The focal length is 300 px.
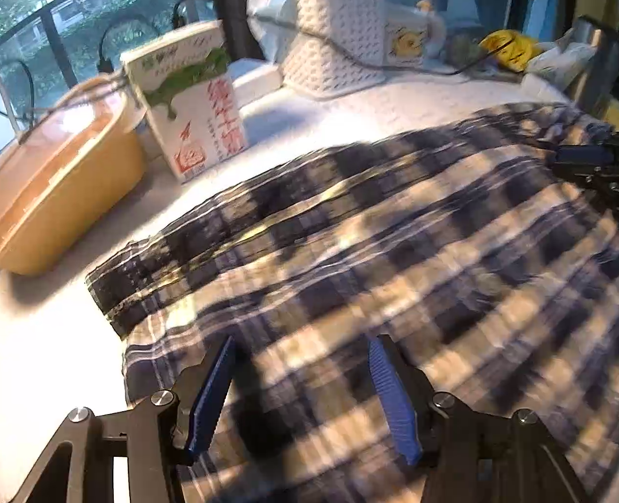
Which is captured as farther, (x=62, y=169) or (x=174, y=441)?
(x=62, y=169)

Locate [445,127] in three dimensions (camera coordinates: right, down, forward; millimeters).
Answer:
(100, -92, 190)

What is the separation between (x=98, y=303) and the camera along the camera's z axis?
0.127 metres

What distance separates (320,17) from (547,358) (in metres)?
0.286

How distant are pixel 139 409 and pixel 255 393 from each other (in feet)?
0.183

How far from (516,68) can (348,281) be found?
1.346ft

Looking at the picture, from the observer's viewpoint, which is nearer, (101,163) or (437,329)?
(437,329)

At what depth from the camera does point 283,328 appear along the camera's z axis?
0.129m

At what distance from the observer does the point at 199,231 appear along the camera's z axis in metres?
0.150

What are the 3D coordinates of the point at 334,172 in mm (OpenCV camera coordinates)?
(14, -44, 164)

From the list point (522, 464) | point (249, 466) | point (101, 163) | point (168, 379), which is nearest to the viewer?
point (522, 464)

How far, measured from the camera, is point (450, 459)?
5.1 cm

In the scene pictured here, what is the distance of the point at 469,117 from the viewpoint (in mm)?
200

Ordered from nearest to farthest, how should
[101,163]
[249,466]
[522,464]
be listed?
[522,464], [249,466], [101,163]

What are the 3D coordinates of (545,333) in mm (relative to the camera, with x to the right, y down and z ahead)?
(116, 38, 109)

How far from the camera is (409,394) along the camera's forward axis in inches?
3.07

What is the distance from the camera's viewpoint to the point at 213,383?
8.6 cm

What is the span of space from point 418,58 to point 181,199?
0.310 metres

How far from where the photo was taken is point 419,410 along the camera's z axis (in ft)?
0.231

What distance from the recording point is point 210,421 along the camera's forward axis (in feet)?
0.249

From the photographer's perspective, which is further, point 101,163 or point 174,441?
point 101,163

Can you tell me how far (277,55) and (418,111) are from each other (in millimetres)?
152

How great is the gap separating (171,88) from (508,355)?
0.786 ft
